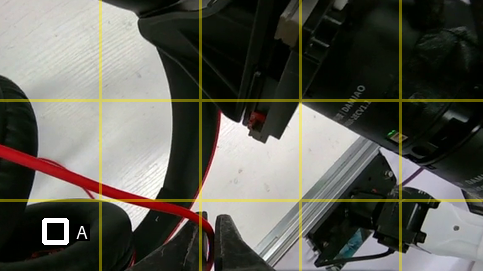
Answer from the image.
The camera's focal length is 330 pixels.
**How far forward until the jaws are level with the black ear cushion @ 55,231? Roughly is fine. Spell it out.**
one centimetre

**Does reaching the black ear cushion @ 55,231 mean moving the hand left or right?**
left

